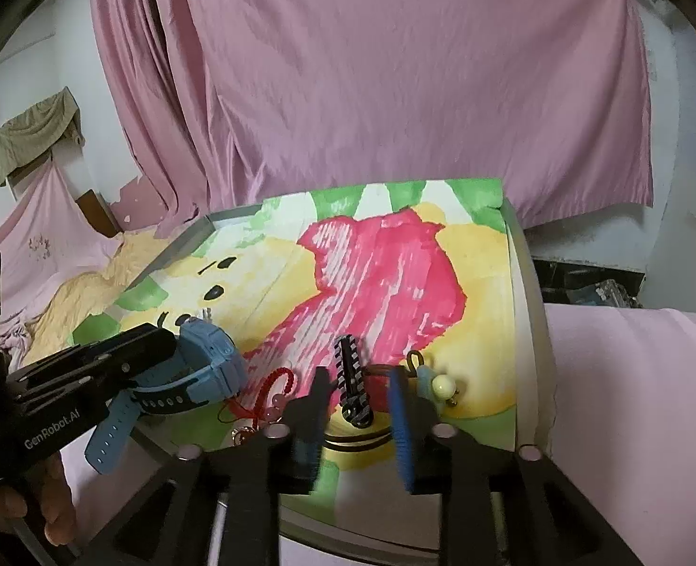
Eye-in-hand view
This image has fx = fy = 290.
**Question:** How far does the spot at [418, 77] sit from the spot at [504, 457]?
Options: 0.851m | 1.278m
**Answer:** 0.851m

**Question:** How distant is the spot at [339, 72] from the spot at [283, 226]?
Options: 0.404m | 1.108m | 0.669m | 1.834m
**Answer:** 0.669m

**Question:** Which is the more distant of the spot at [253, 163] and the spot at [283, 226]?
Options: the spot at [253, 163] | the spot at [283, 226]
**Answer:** the spot at [253, 163]

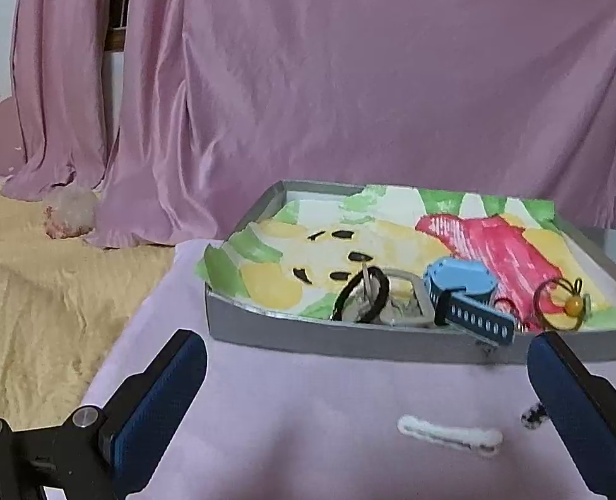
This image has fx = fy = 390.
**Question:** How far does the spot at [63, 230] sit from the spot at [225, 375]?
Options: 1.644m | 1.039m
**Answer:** 1.039m

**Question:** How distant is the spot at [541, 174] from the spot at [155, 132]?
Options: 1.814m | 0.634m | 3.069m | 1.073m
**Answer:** 1.073m

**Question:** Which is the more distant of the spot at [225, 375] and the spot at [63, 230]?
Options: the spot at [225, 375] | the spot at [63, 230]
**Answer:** the spot at [63, 230]

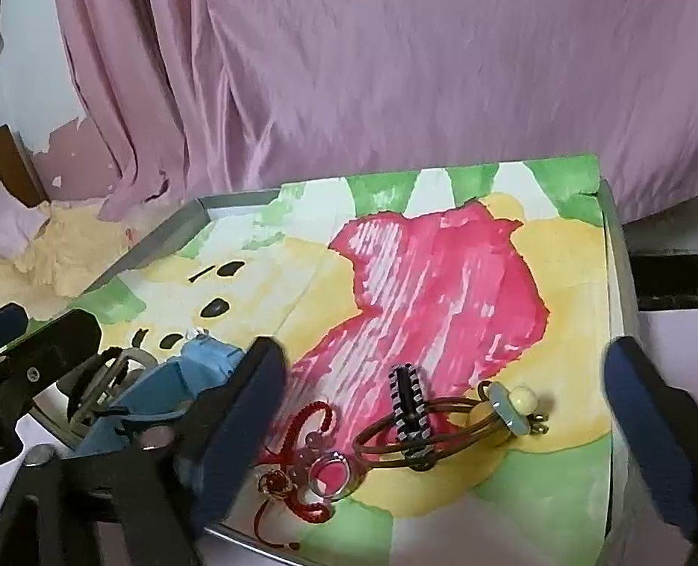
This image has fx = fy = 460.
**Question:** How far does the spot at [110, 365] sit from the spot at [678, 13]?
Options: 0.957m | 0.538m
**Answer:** 0.957m

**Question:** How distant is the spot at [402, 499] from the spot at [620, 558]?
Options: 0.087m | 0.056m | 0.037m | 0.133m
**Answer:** 0.087m

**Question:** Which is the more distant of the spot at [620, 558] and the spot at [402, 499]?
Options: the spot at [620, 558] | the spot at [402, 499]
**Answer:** the spot at [402, 499]

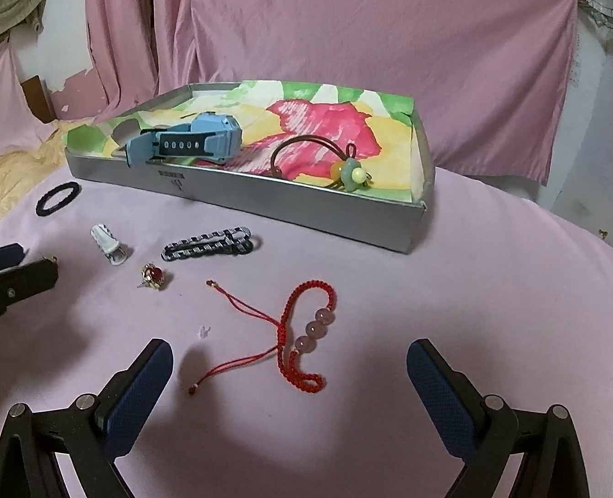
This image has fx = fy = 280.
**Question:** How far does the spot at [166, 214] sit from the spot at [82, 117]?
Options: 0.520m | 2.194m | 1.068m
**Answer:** 2.194m

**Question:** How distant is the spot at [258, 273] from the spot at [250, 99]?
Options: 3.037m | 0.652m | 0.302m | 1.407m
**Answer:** 0.302m

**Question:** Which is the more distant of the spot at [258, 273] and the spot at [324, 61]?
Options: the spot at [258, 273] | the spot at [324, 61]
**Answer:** the spot at [324, 61]

